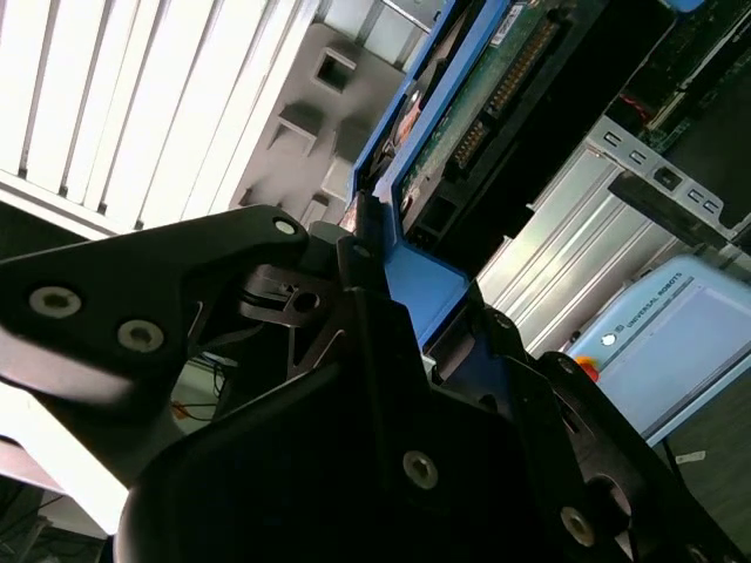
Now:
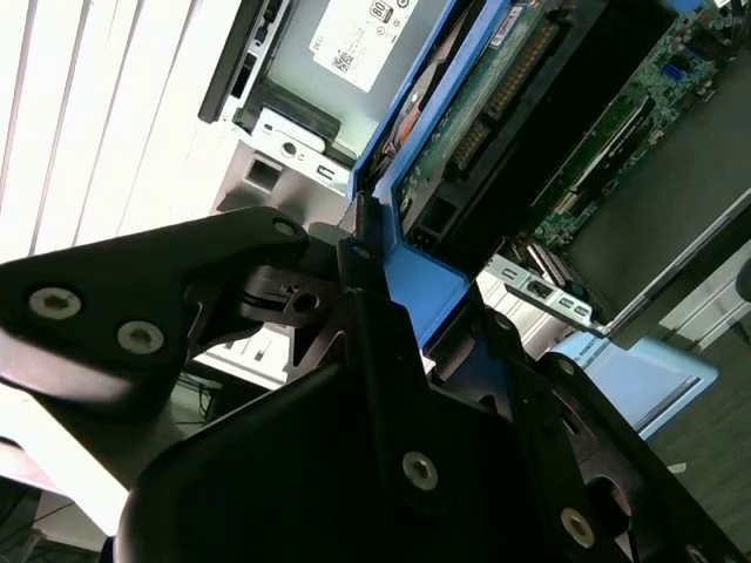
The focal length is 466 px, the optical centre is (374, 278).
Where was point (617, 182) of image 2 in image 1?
[717, 93]
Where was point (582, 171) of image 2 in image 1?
[700, 61]
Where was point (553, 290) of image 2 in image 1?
[683, 179]
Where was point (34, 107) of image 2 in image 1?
out of view
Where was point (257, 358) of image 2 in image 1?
hidden
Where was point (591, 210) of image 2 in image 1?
[684, 127]
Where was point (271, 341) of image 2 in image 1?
hidden
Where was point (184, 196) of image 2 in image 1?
[238, 109]
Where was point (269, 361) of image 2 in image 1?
hidden
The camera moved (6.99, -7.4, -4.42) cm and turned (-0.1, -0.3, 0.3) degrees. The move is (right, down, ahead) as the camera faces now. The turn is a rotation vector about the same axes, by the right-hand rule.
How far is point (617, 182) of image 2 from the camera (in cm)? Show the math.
In image 1: (717, 93)
Lens distortion: small
With the camera's turn undone = (717, 93) rotated by (0.1, 0.3, -0.3) degrees = (720, 90)
Shift in x = 720 - 617 = 103 px
Pixels from centre = 720 - 374 = 346 px
Depth = (focal length * move right - pixels from centre * move ahead) / shift = (466 * 6.99 - 346 * (-4.42)) / 103 = (3257.34 - (-1529.32)) / 103 = 4786.66 / 103 = 46.5 cm
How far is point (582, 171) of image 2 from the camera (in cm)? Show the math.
In image 1: (700, 61)
Lens distortion: small
With the camera's turn undone = (700, 61) rotated by (0.1, 0.3, -0.3) degrees = (703, 57)
Shift in x = 703 - 582 = 121 px
Pixels from centre = 703 - 374 = 329 px
Depth = (focal length * move right - pixels from centre * move ahead) / shift = (466 * 6.99 - 329 * (-4.42)) / 121 = (3257.34 - (-1454.18)) / 121 = 4711.52 / 121 = 38.9 cm
